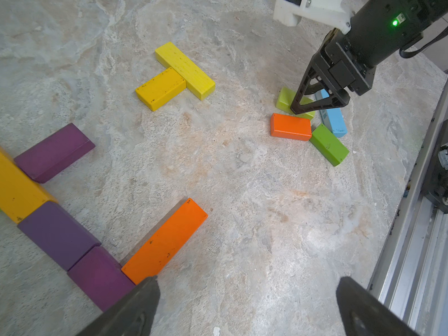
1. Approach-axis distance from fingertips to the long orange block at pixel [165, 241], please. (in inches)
3.0
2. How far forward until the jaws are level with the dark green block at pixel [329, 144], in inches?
8.1
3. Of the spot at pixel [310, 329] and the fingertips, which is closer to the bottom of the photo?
The spot at pixel [310, 329]
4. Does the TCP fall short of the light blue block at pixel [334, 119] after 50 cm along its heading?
No
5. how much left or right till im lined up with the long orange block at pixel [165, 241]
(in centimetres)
left 8.3
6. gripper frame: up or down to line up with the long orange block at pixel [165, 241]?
down
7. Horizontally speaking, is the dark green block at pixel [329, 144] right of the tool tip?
Yes
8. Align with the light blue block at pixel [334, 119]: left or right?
right
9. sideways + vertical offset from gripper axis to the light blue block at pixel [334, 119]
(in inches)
right 5.3; up 1.1
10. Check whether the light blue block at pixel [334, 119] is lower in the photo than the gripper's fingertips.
No
